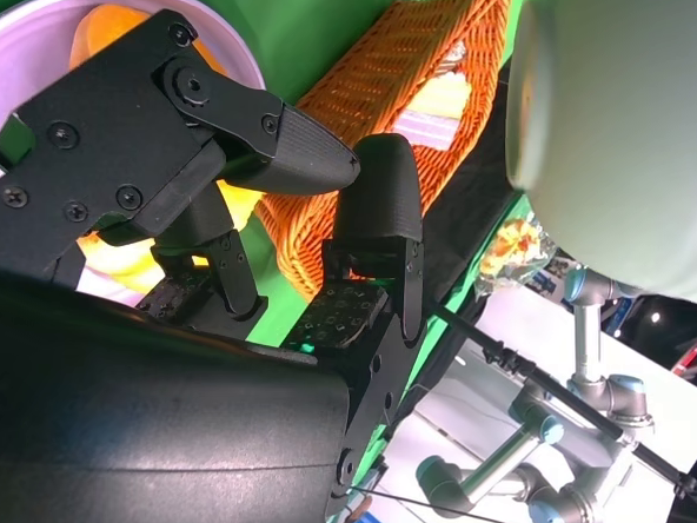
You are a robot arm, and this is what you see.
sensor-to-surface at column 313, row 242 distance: 43 centimetres
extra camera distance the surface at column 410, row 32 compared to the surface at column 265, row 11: 5 centimetres
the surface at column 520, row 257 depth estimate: 103 centimetres
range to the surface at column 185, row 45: 8 centimetres
